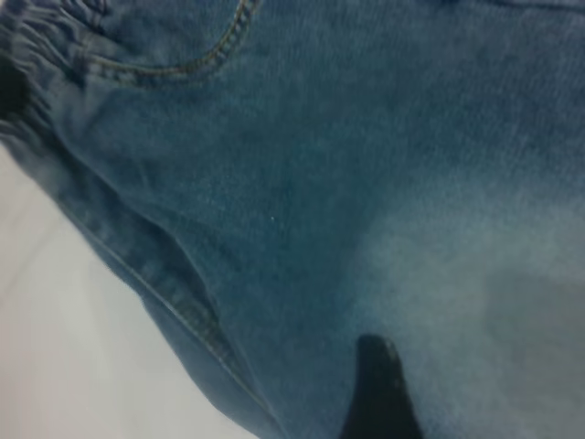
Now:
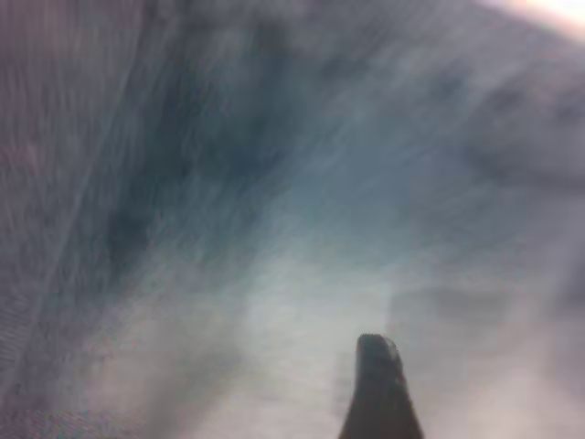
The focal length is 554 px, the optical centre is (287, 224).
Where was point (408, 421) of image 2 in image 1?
on the gripper
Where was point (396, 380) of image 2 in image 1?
on the gripper
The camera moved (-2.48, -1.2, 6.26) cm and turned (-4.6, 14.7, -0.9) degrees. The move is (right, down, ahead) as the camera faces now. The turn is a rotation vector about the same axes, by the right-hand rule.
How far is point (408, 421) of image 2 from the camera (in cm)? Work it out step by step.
Match in image 1: it moves with the camera, so can't triangulate
Depth by eye ≈ 9.0 cm
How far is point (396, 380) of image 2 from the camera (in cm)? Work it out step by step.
Match in image 1: it moves with the camera, so can't triangulate
Depth by eye ≈ 10.3 cm
